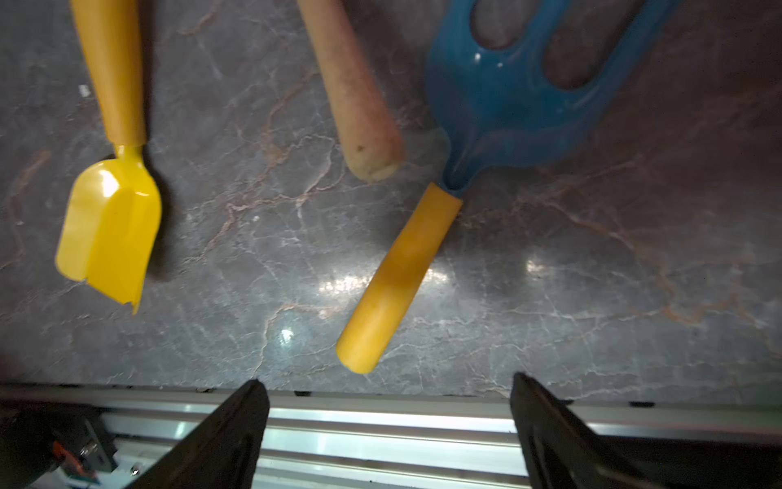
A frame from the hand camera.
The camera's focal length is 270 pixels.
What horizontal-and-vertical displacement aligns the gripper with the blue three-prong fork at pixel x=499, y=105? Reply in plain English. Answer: I'd say 47 millimeters to the right and 83 millimeters up.
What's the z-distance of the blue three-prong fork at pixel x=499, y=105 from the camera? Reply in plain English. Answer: I'd estimate 116 millimeters.
